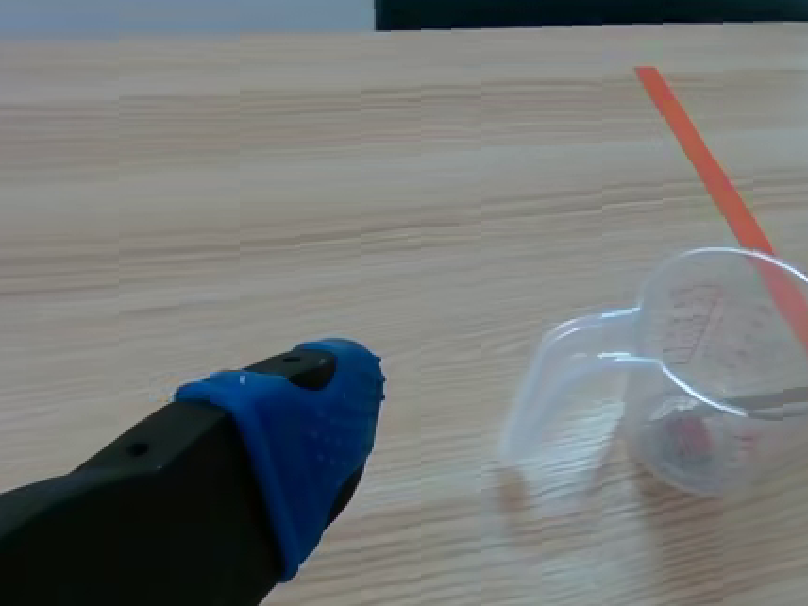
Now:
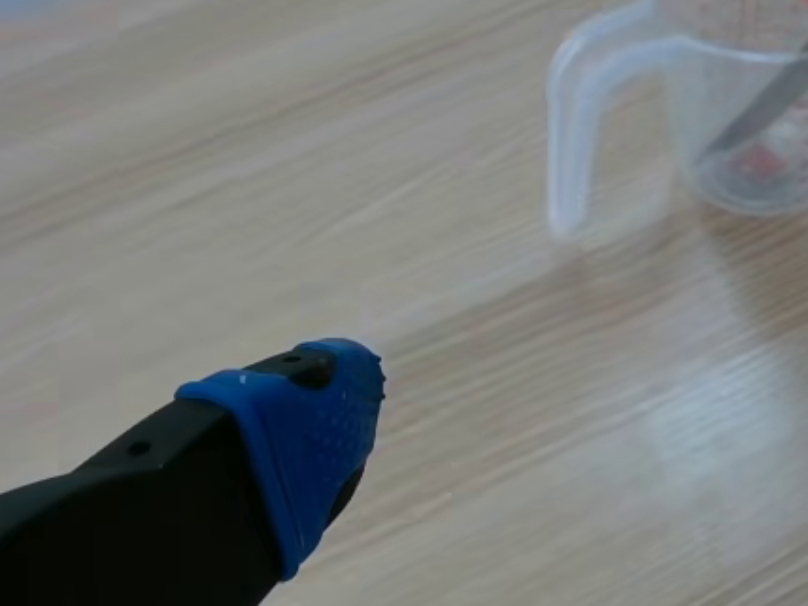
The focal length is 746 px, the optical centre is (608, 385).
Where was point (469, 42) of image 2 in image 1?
[466, 226]
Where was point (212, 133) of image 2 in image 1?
[198, 242]
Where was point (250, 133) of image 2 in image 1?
[236, 255]
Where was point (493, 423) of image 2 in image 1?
out of view
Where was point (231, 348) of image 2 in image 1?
hidden
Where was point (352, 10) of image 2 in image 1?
[364, 155]
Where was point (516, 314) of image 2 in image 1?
[448, 526]
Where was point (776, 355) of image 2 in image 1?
out of view
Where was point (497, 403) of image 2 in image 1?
out of view
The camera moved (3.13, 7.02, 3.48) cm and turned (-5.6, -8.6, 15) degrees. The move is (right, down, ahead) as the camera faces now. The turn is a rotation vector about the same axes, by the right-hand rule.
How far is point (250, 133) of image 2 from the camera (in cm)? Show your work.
Same point in image 1: (236, 255)
Lens distortion: small
Corrected for the turn = (236, 255) rotated by (5.6, 8.6, -15) degrees = (333, 273)
Parallax in y = 273 - 133 = 140 px
Pixels from centre = 273 - 385 = -112 px
Depth = (focal length × move down - pixels from centre × move ahead) / parallax = (746 × 7.02 - (-112) × 3.48) / 140 = (5236.92 - (-389.76)) / 140 = 5626.68 / 140 = 40.2 cm
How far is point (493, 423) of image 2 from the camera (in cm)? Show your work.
Same point in image 1: out of view, so can't triangulate
Depth ≈ 28.3 cm
